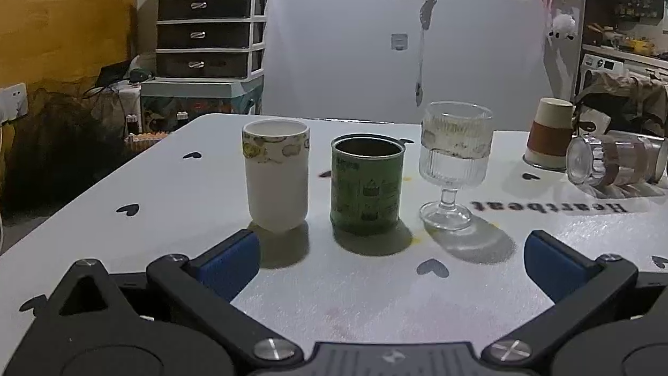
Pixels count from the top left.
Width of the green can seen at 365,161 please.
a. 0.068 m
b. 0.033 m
a
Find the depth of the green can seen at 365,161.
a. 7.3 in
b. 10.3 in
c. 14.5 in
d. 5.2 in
c
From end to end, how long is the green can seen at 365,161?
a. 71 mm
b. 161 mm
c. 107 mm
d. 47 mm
c
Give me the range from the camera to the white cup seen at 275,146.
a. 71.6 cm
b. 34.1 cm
b
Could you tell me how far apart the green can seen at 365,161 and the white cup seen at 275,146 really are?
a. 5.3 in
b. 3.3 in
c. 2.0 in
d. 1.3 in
b
